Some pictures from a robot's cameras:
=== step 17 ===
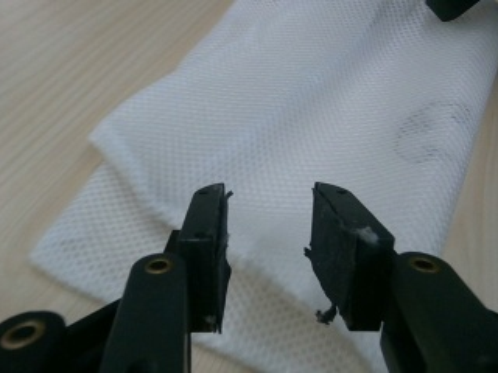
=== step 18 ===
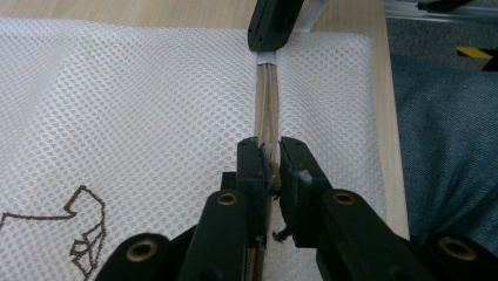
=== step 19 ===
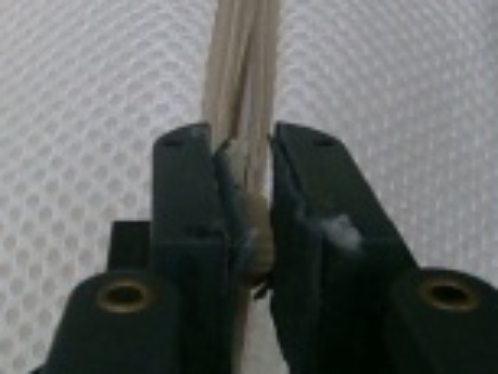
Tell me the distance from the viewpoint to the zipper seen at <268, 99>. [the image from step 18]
~6.2 inches.

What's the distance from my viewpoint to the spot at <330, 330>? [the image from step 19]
~3.2 inches.

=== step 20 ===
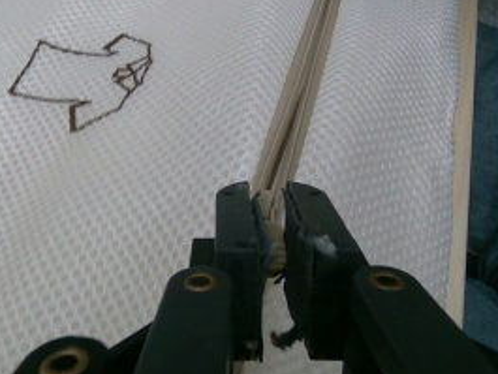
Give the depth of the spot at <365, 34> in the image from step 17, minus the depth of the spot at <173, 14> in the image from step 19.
3.5 inches.

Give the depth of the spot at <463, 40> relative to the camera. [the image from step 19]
~7.0 inches.

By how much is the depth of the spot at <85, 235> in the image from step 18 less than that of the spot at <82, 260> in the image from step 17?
1.4 inches.

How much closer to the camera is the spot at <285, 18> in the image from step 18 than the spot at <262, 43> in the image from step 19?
0.9 inches.

